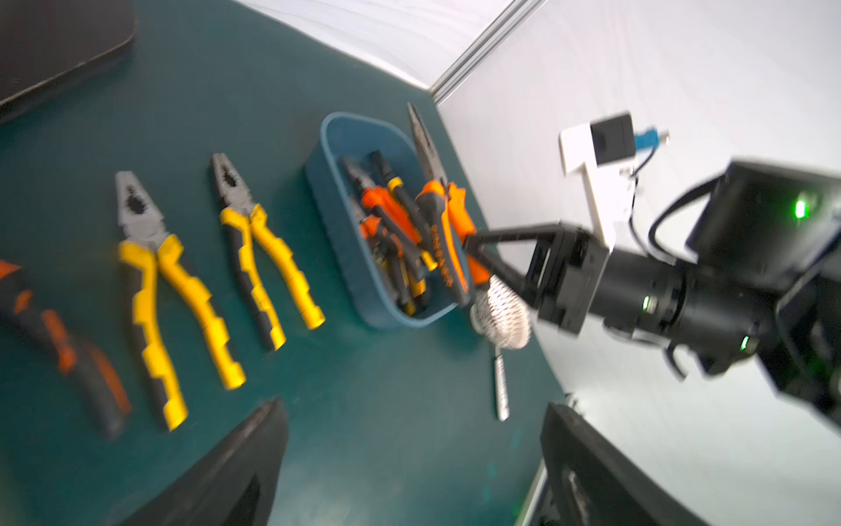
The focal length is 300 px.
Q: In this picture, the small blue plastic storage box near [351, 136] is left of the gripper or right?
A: left
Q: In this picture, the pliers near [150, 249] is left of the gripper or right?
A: left
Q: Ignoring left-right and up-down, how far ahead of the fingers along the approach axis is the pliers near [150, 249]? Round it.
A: about 13 cm
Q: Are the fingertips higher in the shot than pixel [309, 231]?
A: no
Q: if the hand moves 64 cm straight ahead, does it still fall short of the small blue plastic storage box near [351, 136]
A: no
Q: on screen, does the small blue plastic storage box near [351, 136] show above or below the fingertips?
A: above
